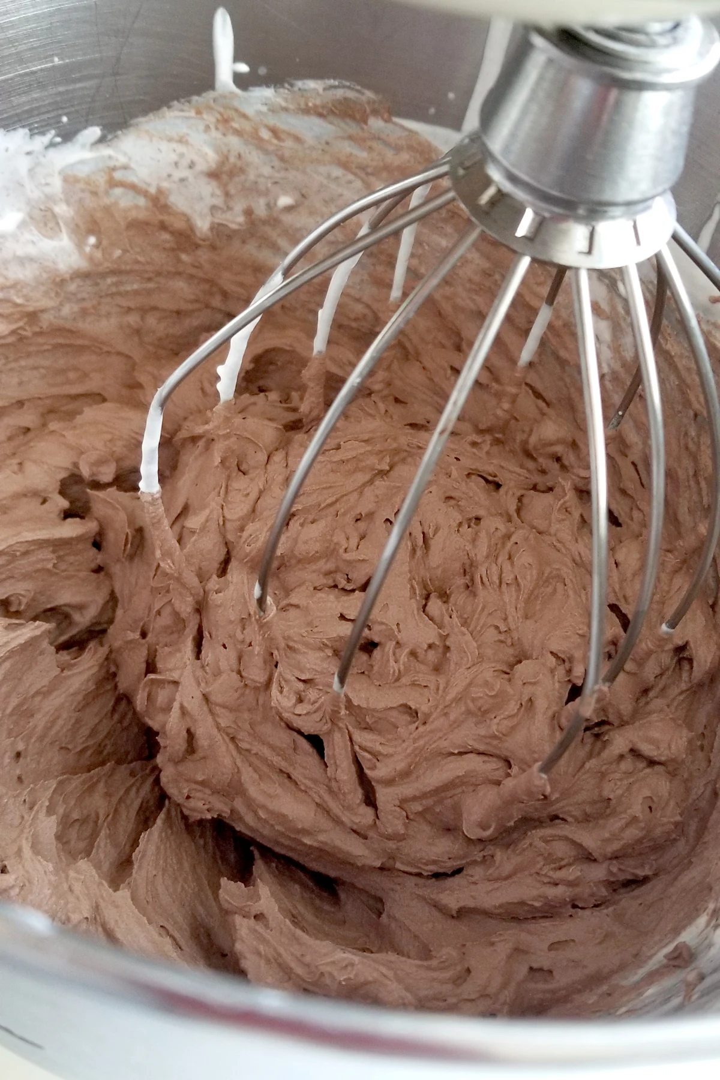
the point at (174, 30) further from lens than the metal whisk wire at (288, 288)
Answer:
Yes.
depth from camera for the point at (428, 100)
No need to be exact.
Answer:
Around 24 centimeters.
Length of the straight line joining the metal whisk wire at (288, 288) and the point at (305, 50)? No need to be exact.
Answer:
Around 9 centimeters.
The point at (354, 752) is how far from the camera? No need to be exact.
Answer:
Around 24 centimeters.
